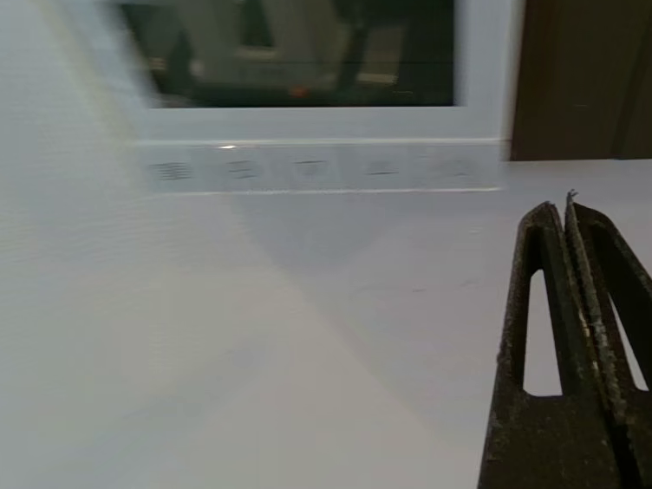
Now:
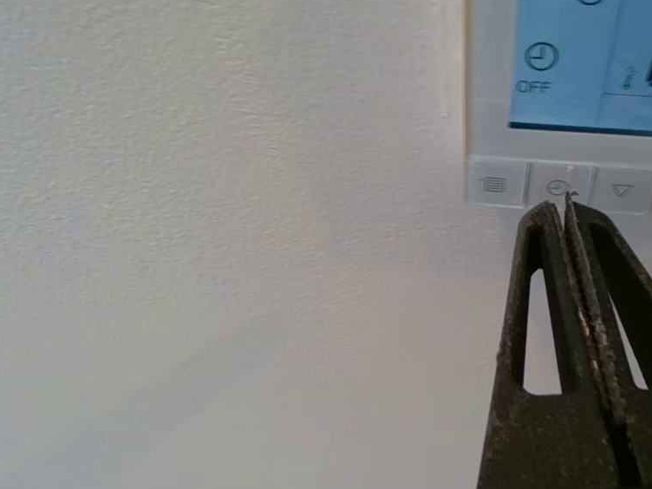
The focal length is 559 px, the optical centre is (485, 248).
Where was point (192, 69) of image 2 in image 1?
out of view
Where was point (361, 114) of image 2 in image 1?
[26, 105]
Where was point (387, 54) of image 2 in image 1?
[22, 34]
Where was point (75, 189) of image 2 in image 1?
out of view
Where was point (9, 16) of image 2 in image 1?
out of view
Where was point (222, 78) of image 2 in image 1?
out of view
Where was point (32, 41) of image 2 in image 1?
out of view
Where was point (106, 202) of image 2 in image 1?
out of view
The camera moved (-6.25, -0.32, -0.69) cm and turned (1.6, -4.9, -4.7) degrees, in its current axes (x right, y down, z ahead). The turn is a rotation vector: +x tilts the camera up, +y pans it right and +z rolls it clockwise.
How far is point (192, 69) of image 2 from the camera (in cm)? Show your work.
Match in image 1: out of view, so can't triangulate
Depth by eye ≈ 14.1 cm
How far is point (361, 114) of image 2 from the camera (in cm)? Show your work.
Match in image 1: (26, 105)
Lens distortion: too large to triangulate
Depth by eye ≈ 14.9 cm
